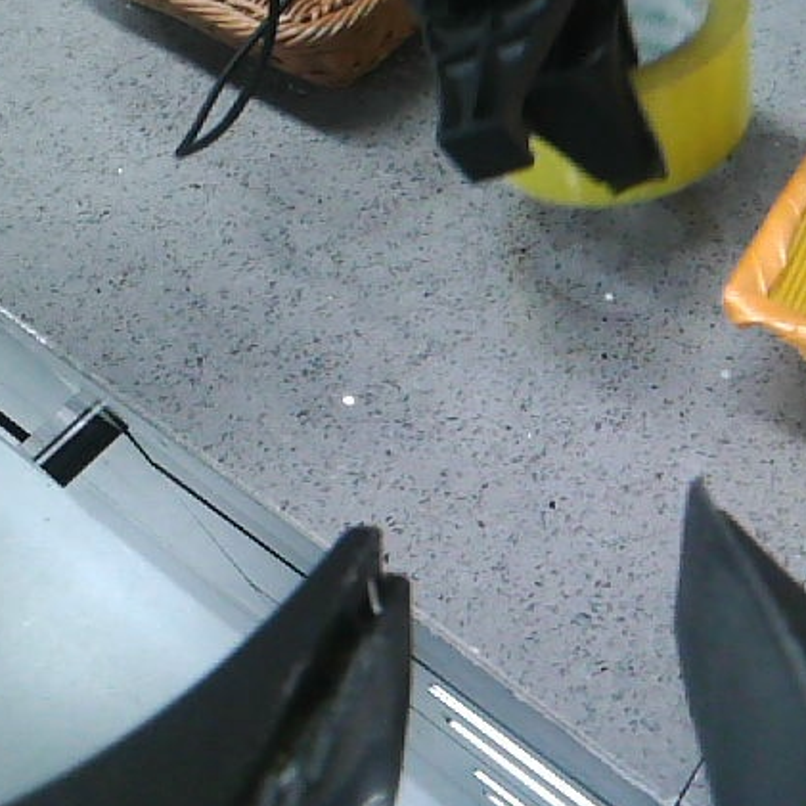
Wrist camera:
- Self-check: in my camera frame, up or down to aim at the tape at (x=688, y=2)?
- Up.
- How far to the side of the end effector does the tape at (x=688, y=2) lie?
- Right 0.060 metres.
- In gripper-forward terms, how far away is the tape at (x=688, y=2) from the tips?
- About 0.288 metres.
